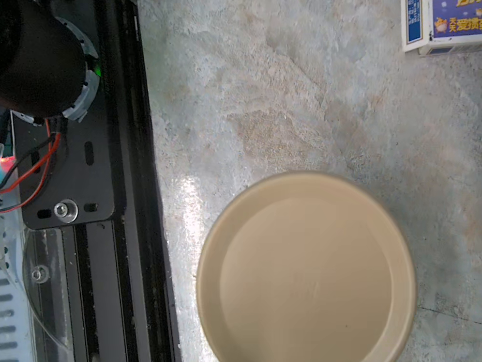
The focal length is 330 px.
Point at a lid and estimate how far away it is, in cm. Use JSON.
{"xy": [304, 273], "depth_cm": 12.3}
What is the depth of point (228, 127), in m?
0.236
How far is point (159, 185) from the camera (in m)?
0.236
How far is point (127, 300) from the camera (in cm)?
23.5
